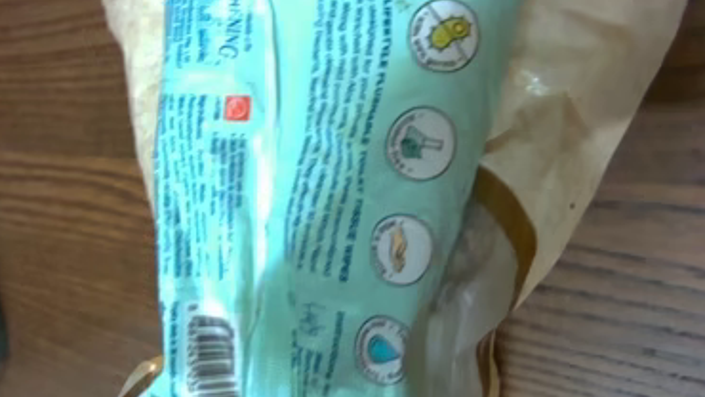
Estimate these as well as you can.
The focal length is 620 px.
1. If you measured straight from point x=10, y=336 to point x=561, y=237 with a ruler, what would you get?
286 mm.
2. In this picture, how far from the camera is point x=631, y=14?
129 mm.
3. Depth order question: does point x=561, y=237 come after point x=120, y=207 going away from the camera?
No.
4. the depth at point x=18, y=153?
261 mm.
